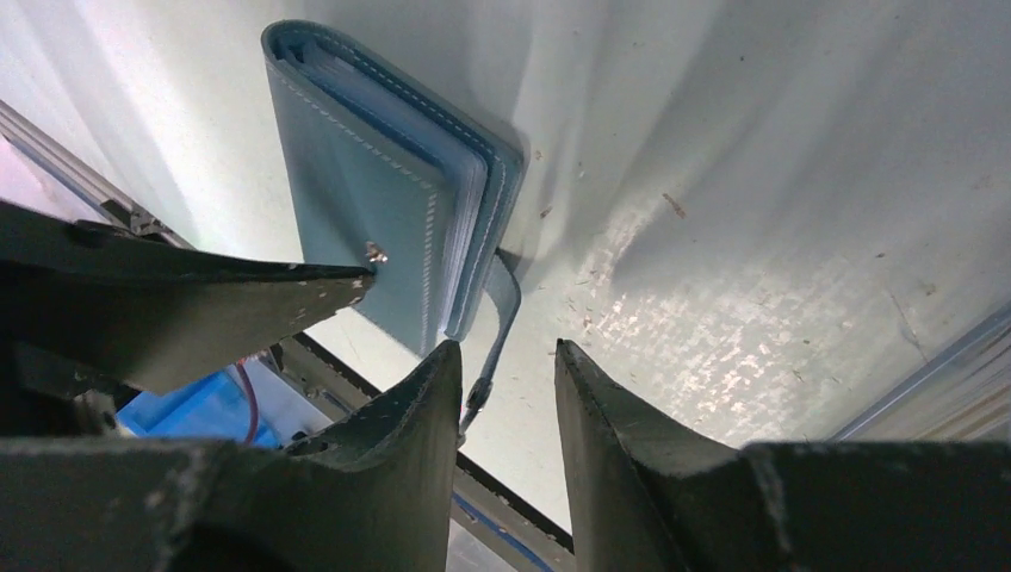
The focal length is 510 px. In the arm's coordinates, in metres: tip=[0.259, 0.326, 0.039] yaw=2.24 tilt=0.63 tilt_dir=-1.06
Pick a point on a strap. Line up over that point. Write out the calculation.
Strap: pixel (500, 286)
Spot straight below the gripper: (553, 297)
Error right in the picture ≈ -0.019 m
Error up in the picture ≈ -0.003 m
Picture right, in the arm's axes = (cos(yaw), sin(yaw)) = (cos(2.24), sin(2.24)) = (-0.620, 0.784)
Picture up, in the arm's axes = (-sin(yaw), cos(yaw)) = (-0.784, -0.620)
Move = error right × picture right + error up × picture up = -0.019 × (-0.620, 0.784) + (-0.003) × (-0.784, -0.620) = (0.014, -0.013) m
New position = tip + move = (0.259, 0.326) + (0.014, -0.013) = (0.273, 0.313) m
Distance to move = √(0.014² + (-0.013)²) = 0.019 m
Lined up before moving (within 0.02 m)? 0.019 < 0.02, so yes
